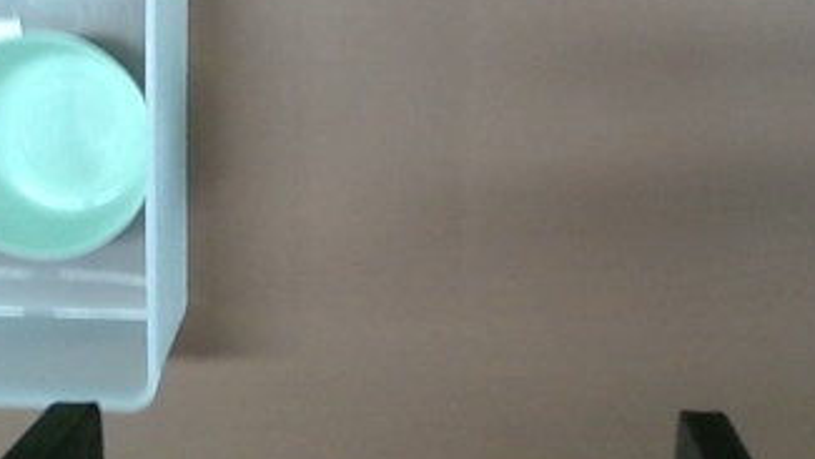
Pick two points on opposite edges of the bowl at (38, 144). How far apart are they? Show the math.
Physical size ≈ 12.6 cm
Edge pixels: (38, 31), (38, 259)
Apparent size = 259 − 31 = 228 px
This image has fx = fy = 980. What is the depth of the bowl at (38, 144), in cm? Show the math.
Depth = focal length × physical size / apparent size = 980 × 12.6 / 228 = 54.2 cm
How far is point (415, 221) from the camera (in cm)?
56.5
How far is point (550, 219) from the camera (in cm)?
56.8
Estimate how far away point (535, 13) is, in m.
0.56
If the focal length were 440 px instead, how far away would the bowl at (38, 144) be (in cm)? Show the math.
Depth = focal length × physical size / apparent size = 440 × 12.6 / 228 = 24.3 cm
